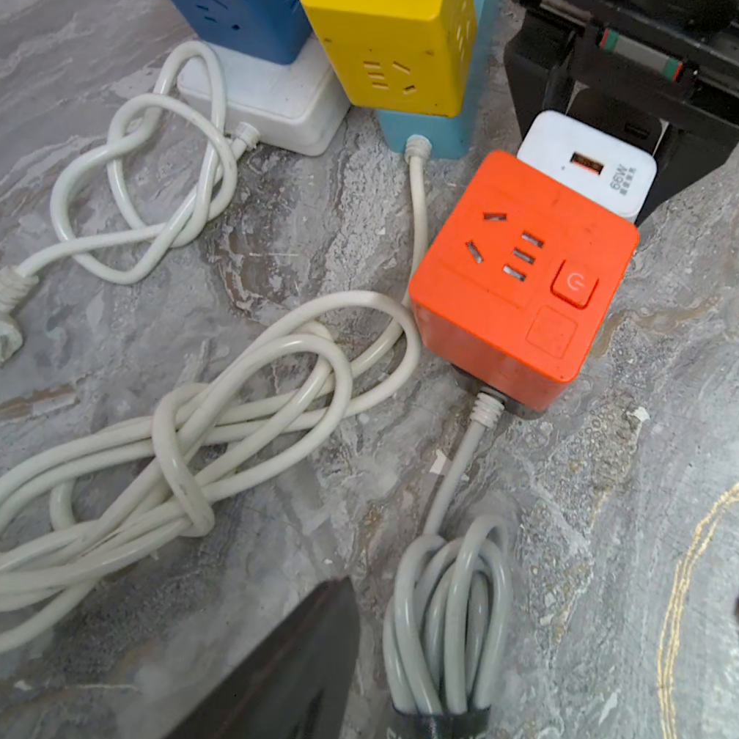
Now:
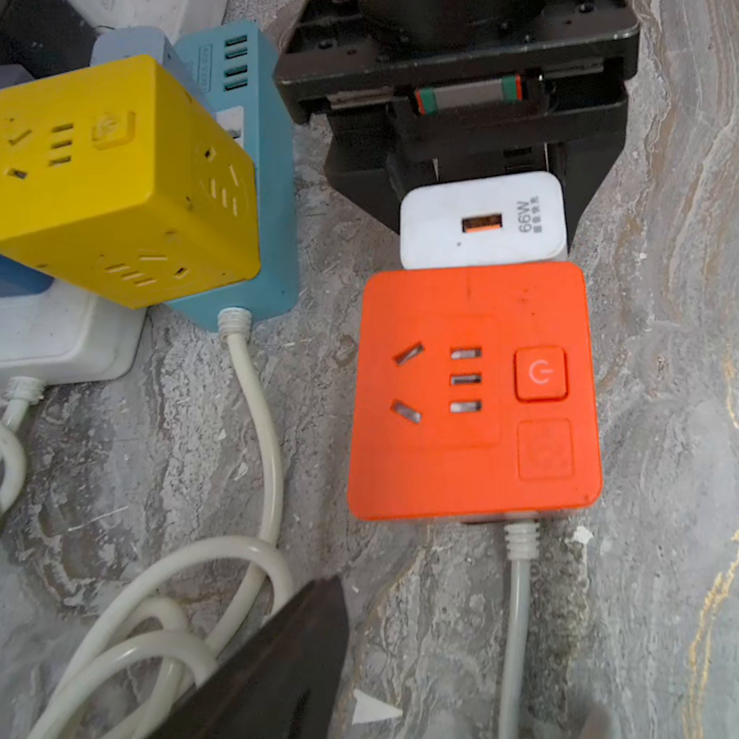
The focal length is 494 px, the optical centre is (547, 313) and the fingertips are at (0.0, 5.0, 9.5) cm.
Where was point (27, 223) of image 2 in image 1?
[337, 1]
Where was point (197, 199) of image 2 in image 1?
[451, 36]
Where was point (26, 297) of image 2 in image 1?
[272, 64]
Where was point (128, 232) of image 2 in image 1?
[401, 39]
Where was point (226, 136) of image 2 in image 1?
out of view
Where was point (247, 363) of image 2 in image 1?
[421, 184]
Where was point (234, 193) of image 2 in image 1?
[464, 43]
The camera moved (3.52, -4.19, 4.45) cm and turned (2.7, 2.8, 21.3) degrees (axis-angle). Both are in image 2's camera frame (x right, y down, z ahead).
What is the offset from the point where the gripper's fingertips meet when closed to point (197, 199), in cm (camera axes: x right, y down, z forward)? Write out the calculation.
Match in image 1: (451, 36)
Lens distortion: small
Corrected for the turn = (451, 36) rotated by (-2.7, -2.8, -21.3) degrees = (339, 119)
Disparity in x = 339 - 197 = 142 px
Pixels from centre = 339 - 547 = -208 px
Depth = (focal length * move right - pixels from centre * move ahead) / disparity = (494 * 3.52 - (-208) * 4.45) / 142 = (1738.88 - (-925.6)) / 142 = 2664.48 / 142 = 18.8 cm
Right of the camera ~ -13.3 cm
Down from the camera ~ -4.1 cm
Offset = (right, down, depth) - fingertips = (-13.3, -4.1, 18.8) - (0.0, 5.0, 9.5) = (-13.3, -9.1, 9.3) cm
Between the fingers? no
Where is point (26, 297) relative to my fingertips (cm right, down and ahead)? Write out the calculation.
Match in image 1: (272, 64)
Lens distortion: small
Corrected for the turn = (272, 64) rotated by (-2.7, -2.8, -21.3) degrees = (176, 206)
Disparity in x = 176 - 26 = 150 px
Pixels from centre = 176 - 547 = -371 px
Depth = (focal length * move right - pixels from centre * move ahead) / disparity = (494 * 3.52 - (-371) * 4.45) / 150 = (1738.88 - (-1650.95)) / 150 = 3389.83 / 150 = 22.6 cm
Right of the camera ~ -24.0 cm
Down from the camera ~ -0.7 cm
Offset = (right, down, depth) - fingertips = (-24.0, -0.7, 22.6) - (0.0, 5.0, 9.5) = (-24.0, -5.7, 13.1) cm
Between the fingers? no
